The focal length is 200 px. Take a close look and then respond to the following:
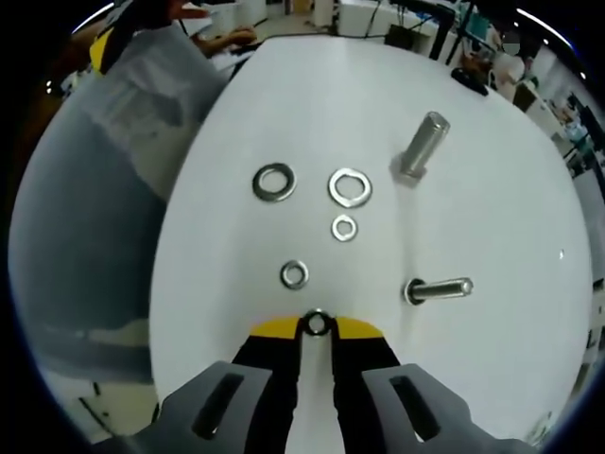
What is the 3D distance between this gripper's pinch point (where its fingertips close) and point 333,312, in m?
0.014

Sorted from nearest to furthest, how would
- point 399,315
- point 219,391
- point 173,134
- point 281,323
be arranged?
point 219,391 → point 281,323 → point 399,315 → point 173,134

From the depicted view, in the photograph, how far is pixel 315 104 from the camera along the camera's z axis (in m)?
0.189

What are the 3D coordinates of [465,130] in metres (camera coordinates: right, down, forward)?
(0.216, -0.140, 0.188)

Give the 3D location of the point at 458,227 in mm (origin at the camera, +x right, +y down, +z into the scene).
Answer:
(131, -3, 142)

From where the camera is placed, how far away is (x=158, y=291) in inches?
4.97

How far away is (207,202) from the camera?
151 mm

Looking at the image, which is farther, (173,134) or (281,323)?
(173,134)

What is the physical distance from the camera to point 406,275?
13.0 cm

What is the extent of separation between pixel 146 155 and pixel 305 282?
0.757 feet

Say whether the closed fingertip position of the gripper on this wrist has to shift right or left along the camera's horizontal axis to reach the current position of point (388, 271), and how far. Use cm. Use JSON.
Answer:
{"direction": "right", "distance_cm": 5.2}

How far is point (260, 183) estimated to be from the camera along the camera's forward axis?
15.5 centimetres

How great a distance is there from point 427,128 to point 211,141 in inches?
7.67

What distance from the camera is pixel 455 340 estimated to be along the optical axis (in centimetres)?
11.1

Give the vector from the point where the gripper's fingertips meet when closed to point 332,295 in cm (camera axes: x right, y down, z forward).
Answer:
(1.1, -1.9, 0.2)

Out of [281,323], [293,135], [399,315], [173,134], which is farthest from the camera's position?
[173,134]

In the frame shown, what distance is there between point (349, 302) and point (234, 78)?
0.325 m

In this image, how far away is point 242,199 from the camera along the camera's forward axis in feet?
0.496

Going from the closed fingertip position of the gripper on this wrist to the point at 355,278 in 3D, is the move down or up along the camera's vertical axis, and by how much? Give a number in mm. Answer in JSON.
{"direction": "up", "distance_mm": 30}

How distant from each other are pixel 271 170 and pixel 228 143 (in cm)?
6.2

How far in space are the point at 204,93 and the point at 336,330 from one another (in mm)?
338

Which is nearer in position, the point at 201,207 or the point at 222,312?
the point at 222,312

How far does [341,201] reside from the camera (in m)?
0.148

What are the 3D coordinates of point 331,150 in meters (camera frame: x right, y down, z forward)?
(0.019, -0.070, 0.166)

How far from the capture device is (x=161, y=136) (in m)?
0.179

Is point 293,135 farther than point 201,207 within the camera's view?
Yes

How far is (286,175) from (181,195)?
0.100 m
